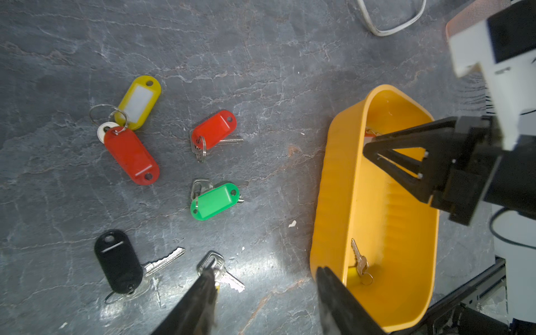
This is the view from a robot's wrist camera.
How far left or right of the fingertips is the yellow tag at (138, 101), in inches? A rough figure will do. Left: 4 in.
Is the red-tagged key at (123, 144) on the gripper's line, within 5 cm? No.
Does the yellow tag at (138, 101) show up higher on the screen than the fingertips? Yes.
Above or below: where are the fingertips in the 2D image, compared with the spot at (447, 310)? Above.
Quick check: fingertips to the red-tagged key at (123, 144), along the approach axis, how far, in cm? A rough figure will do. ~8 cm.
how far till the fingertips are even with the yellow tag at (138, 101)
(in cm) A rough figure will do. ~10 cm.
